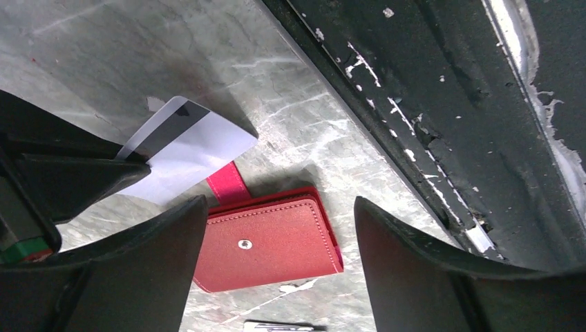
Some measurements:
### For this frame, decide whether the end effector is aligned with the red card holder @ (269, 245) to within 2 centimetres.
no

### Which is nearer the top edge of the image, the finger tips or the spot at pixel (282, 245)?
the finger tips

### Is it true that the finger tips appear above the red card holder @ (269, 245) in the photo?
yes

